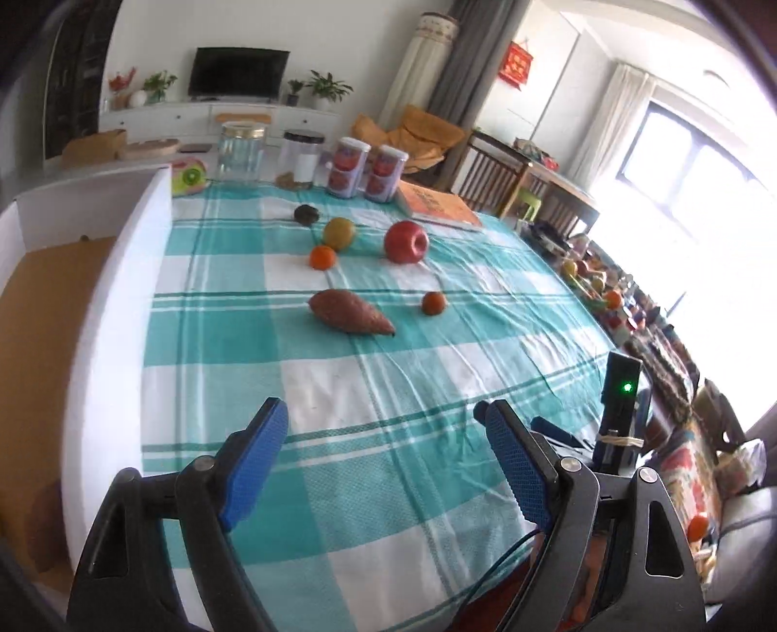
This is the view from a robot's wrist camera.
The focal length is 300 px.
Query: Sweeping upward from the bottom border of the picture, would the dark fruit located at (306, 214) be reached after the sweet potato? Format: JSON
Result: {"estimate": "yes"}
Query: Applying a synthetic depth-of-field filter focused right near the lens, which would lose less detail, the yellow-green fruit located at (339, 232) or the orange book? Format: JSON
Result: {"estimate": "the yellow-green fruit"}
Query: If the arm on the image's left takes whichever of the two is further left, which does it take, the orange book or the dark fruit located at (306, 214)? Format: JSON
Result: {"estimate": "the dark fruit"}
Query: Picture this frame reflected across its horizontal center line. On which side of the orange book, right or left, does the dark fruit located at (306, 214) land? Format: JSON
Result: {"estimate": "left"}
Query: Dragging both straight at the camera, does the dark fruit located at (306, 214) reach it after the sweet potato? Format: JSON
Result: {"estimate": "yes"}
Query: If the gripper traveled in a straight line from the camera to each object, which trip would be longer, the orange book or the dark fruit located at (306, 214)? Format: JSON
Result: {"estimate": "the orange book"}
